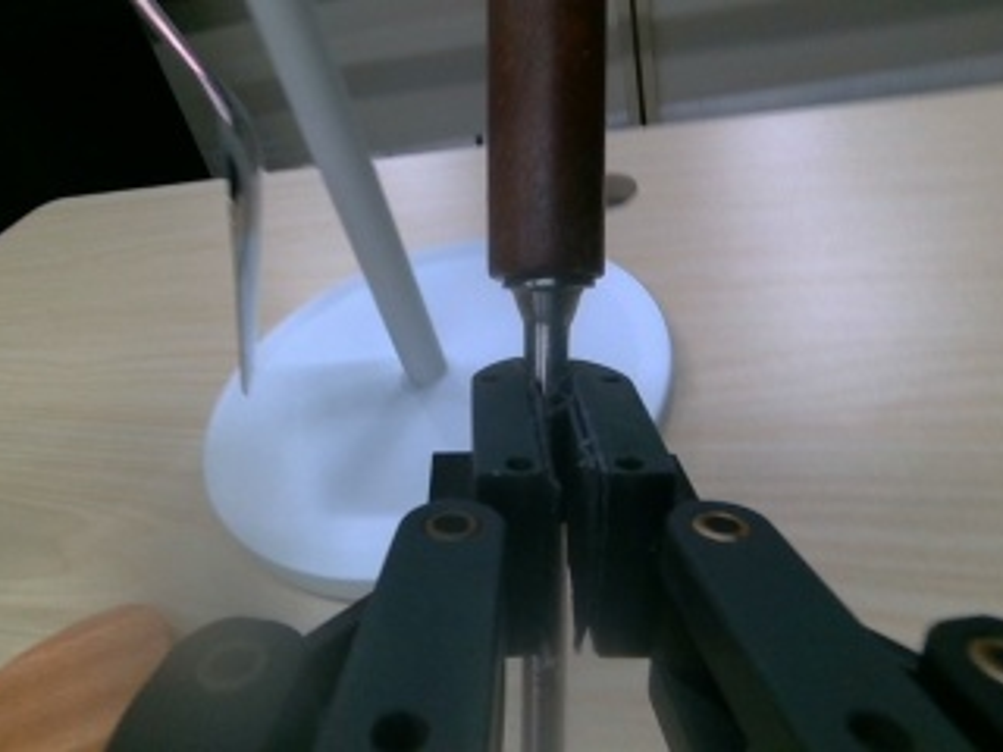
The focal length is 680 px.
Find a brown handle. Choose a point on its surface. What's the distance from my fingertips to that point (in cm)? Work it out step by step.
Where the fingertips would meet: at (538, 413), depth: about 11.2 cm
Brown handle: at (546, 32), depth: about 9.5 cm
Forward = object depth - fingertip depth = 9.5 - 11.2 = -1.7 cm
Right of the fingertips: about 0.0 cm
Down from the fingertips: about -5.4 cm
Distance = sqrt(forward^2 + right^2 + down^2) = sqrt((-1.7)^2 + 0.0^2 + (-5.4)^2) = 5.7 cm
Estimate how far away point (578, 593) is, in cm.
8.4
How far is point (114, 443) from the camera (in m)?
0.335
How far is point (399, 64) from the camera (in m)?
1.476
